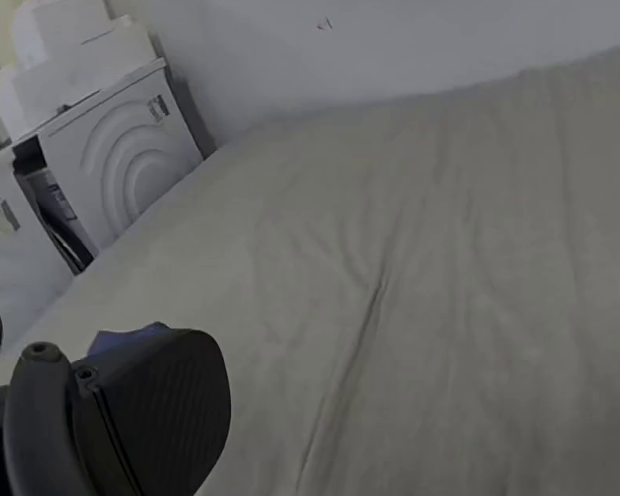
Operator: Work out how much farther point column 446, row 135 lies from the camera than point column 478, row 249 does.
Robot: Roughly 0.310 meters
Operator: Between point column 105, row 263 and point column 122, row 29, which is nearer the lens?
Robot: Point column 105, row 263
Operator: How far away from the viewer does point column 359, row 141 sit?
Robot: Roughly 1.036 meters
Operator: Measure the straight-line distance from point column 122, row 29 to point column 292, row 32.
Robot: Roughly 0.613 meters
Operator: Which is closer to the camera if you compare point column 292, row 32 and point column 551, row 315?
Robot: Point column 551, row 315
